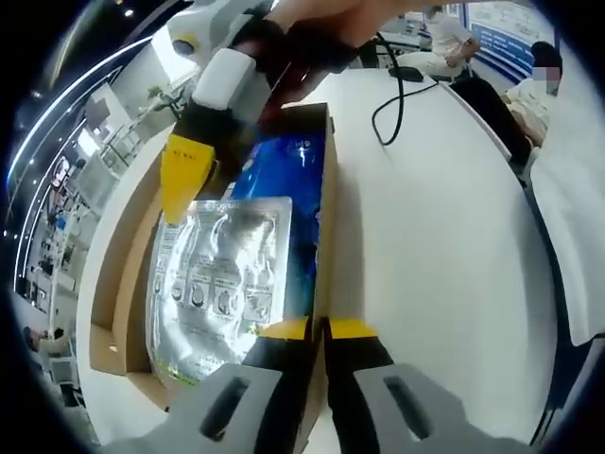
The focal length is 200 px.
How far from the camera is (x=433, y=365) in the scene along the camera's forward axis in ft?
0.42

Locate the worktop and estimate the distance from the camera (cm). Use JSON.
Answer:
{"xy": [445, 245], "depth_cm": 17.9}

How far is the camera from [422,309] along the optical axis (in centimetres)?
15.7

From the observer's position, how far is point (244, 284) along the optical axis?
114 millimetres

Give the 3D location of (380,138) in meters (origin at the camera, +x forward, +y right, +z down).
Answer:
(0.274, 0.105, -0.145)

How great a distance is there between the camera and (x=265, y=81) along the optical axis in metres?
0.09

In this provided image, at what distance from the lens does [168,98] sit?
6.183 feet

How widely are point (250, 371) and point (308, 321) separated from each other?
5.2cm

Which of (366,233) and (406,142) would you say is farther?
(406,142)

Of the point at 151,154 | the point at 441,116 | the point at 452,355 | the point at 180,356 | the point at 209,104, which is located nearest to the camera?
the point at 209,104

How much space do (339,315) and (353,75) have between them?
0.60 metres

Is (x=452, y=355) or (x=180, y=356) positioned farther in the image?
(x=452, y=355)

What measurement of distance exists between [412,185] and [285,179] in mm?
157

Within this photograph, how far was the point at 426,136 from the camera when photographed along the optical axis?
0.26 m

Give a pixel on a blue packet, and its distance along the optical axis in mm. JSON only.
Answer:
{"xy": [295, 170], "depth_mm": 174}

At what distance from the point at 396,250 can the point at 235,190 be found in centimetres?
17.0

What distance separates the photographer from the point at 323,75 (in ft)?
0.45

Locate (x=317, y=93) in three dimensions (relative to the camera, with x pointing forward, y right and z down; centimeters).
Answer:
(40.1, 1.1, -33.6)

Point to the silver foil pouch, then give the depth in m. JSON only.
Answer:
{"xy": [220, 274], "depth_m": 0.117}

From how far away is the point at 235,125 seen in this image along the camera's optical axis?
9.2 centimetres

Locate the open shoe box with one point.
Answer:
(132, 285)
